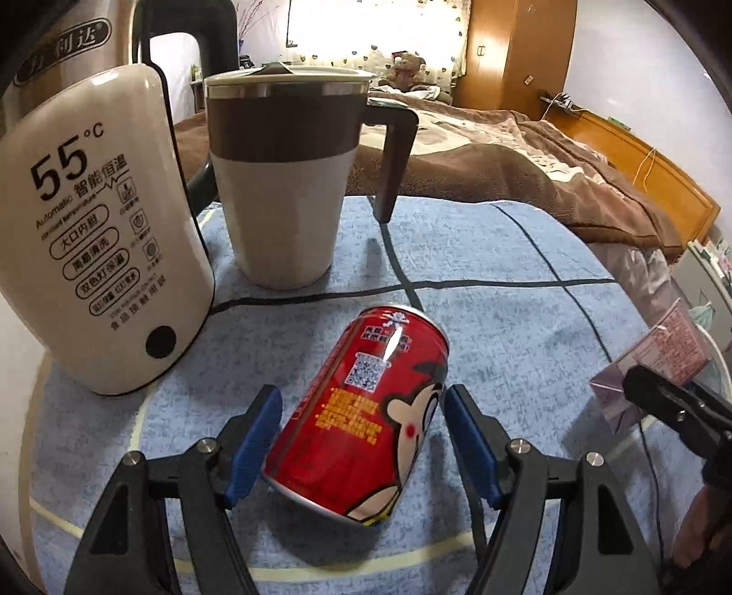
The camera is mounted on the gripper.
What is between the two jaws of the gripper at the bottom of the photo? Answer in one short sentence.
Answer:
A red drink can with a cartoon face is between the jaws.
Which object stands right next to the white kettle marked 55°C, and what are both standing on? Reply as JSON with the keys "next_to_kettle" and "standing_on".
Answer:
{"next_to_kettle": "brown and white lidded mug", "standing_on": "blue cloth"}
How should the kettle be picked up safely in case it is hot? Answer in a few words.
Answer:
By its handle, keeping it upright.
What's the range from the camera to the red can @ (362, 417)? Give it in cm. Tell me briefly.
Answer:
Maybe 9 centimeters.
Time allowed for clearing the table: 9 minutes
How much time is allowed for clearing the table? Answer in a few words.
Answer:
9 minutes
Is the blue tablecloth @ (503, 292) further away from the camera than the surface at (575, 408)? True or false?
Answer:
true
